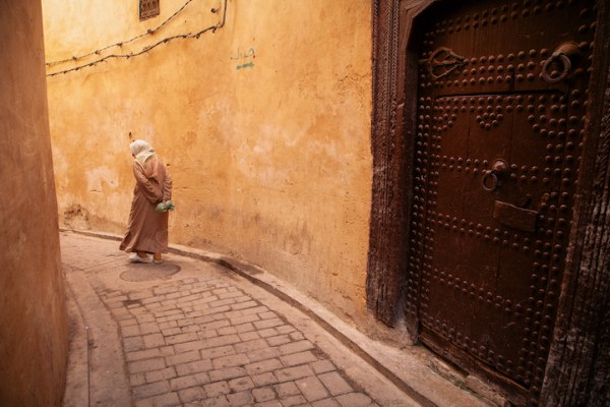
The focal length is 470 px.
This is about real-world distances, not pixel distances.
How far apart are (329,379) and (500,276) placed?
57.4 inches

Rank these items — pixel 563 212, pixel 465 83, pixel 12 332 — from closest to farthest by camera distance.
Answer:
pixel 12 332 → pixel 563 212 → pixel 465 83

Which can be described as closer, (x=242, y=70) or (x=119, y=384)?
(x=119, y=384)

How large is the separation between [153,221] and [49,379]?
4064mm

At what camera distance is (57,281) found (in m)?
3.47

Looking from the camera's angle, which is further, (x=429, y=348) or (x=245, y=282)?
(x=245, y=282)

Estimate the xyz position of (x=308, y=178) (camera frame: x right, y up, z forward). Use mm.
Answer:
(36, 252, 4742)

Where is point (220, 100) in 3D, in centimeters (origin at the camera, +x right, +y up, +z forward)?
(-116, 141, 639)

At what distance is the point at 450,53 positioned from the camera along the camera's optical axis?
3.12 m

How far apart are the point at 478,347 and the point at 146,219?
4.90 metres

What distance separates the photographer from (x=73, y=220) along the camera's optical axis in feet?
31.2

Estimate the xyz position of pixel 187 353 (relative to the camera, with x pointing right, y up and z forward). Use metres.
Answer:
(-0.97, -1.25, 3.89)

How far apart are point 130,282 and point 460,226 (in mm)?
4172

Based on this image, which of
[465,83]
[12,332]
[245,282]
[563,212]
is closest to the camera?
[12,332]

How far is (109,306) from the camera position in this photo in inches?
194

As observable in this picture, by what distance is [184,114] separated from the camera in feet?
23.3

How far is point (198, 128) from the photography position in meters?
6.86

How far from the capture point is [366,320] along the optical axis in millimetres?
4023

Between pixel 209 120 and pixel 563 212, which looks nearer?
pixel 563 212

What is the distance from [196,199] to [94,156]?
10.2 feet

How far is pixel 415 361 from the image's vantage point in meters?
3.52

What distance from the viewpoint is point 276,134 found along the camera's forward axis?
5.27m

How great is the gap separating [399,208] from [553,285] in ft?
4.19
